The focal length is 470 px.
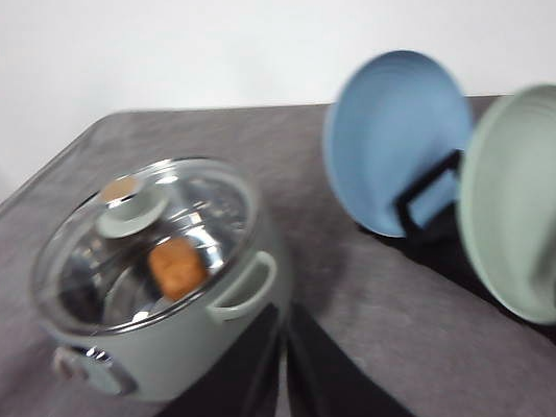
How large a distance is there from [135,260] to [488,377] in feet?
1.255

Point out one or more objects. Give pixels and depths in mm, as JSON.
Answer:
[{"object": "potato", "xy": [175, 265], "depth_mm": 484}]

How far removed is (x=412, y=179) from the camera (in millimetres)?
536

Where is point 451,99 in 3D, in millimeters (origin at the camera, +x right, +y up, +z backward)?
(195, 123, -531)

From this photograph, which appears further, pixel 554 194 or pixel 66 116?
pixel 66 116

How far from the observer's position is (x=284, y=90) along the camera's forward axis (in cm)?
86.7

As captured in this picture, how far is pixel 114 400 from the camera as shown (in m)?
0.501

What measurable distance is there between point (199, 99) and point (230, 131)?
155mm

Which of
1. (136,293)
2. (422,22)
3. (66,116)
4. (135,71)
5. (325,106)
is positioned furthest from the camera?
(66,116)

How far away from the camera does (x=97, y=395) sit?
51.2 cm

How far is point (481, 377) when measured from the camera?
0.406 m

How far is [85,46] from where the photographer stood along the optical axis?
3.313ft

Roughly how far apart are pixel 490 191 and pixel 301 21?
0.486 m

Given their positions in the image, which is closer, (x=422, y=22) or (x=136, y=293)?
(x=136, y=293)

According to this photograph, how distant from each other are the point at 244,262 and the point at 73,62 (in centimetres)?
85.9

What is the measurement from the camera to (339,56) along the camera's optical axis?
775 mm

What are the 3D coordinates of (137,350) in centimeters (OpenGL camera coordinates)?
(-11.7, -11.9, -39.7)

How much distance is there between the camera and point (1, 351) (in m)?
0.608
